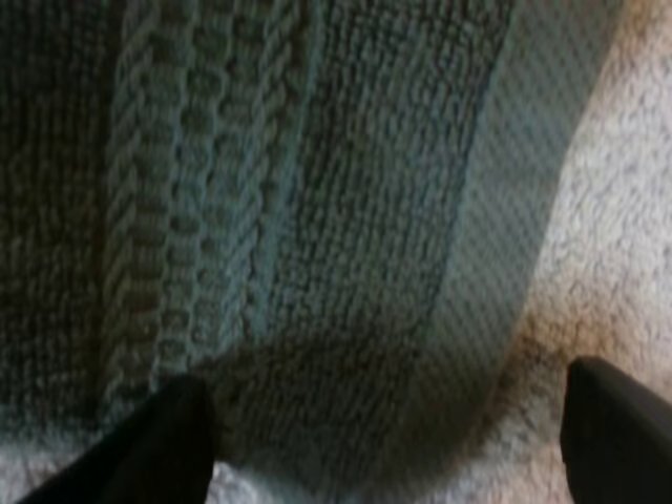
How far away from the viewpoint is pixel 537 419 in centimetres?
11.2

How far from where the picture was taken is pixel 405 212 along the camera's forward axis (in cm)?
10.1

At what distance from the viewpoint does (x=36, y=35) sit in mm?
88

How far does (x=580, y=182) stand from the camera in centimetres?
10.4

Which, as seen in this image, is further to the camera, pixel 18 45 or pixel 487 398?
pixel 487 398

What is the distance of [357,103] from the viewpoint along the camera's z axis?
0.096 meters

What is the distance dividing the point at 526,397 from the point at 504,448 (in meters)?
0.010

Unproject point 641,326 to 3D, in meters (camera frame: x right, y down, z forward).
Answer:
(0.050, 0.011, 0.110)

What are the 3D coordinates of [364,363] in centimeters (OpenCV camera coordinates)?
(0.3, 1.7, 10.5)

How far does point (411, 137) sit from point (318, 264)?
2.4 cm

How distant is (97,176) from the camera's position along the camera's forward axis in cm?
9.4

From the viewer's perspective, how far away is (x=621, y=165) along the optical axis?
104 mm

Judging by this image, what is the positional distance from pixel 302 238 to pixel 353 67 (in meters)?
0.027

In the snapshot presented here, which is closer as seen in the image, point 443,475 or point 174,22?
point 174,22

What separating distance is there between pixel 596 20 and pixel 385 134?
0.037 metres

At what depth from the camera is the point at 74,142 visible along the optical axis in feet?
0.303

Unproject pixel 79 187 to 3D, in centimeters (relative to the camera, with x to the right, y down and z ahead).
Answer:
(-3.9, -1.1, 9.3)

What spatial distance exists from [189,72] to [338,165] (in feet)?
0.083

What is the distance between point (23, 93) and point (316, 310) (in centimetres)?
5.1

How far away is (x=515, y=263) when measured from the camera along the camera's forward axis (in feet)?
0.347
